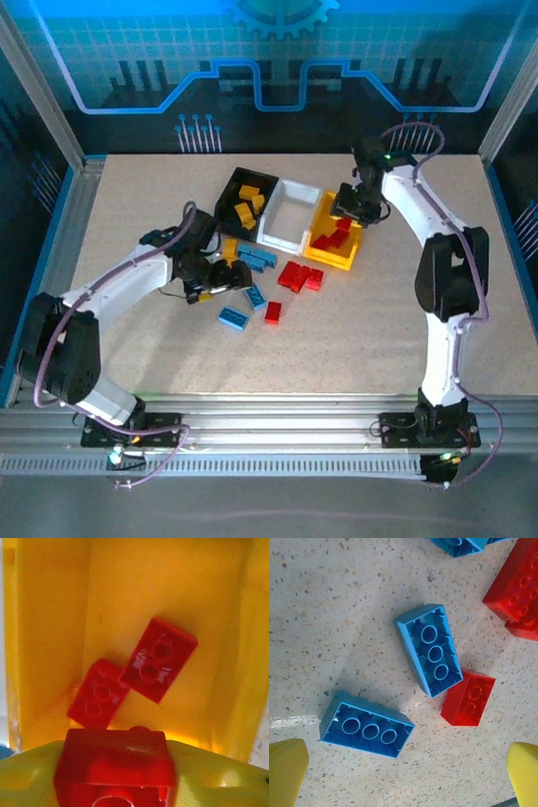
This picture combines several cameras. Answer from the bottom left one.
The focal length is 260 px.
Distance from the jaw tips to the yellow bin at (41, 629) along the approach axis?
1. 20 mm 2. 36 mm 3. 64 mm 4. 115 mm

3. 64 mm

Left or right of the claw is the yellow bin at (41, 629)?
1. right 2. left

2. left

